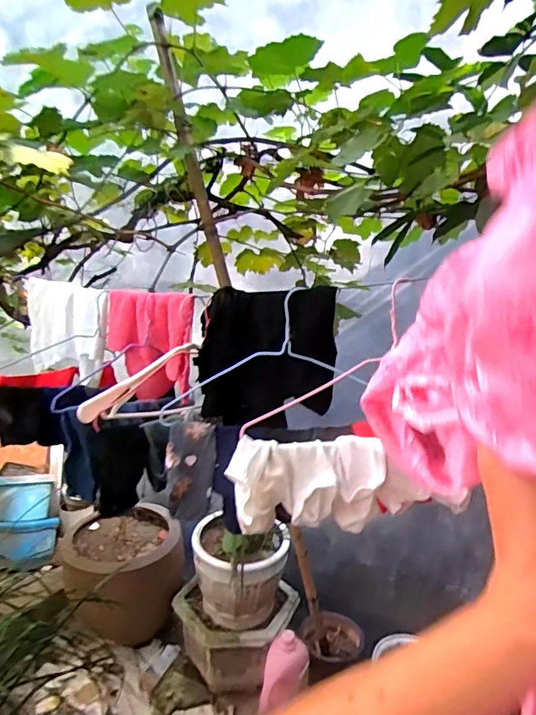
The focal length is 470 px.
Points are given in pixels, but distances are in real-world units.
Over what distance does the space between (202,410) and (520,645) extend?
583 millimetres

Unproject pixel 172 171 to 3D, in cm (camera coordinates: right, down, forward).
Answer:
(-28.9, -56.1, 141.8)

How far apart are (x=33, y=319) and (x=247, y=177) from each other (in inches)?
26.60

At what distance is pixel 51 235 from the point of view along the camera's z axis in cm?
172.7

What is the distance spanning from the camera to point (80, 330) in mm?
986

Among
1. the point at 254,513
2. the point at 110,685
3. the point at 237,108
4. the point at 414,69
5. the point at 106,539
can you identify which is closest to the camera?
the point at 254,513

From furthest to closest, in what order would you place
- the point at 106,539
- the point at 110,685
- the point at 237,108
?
the point at 106,539 > the point at 110,685 > the point at 237,108

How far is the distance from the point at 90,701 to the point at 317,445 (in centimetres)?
168.4

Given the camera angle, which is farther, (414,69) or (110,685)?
(110,685)

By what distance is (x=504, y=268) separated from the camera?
0.133m

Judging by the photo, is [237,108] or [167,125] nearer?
[237,108]

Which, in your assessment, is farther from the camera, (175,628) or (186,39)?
(175,628)

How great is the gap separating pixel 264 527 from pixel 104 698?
1.571m

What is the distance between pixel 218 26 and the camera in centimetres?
201.2

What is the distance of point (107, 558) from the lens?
6.135ft

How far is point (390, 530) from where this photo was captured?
1902 millimetres

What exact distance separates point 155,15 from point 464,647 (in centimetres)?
143.4

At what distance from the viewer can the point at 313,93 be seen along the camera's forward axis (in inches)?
42.51

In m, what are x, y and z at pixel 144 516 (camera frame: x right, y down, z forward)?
(-0.564, 0.728, 2.151)

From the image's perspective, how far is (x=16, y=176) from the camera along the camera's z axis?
1394mm

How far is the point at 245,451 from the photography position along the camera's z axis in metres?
0.539

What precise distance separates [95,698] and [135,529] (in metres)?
0.605

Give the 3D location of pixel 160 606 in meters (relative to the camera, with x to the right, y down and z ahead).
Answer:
(-0.428, 0.988, 1.870)
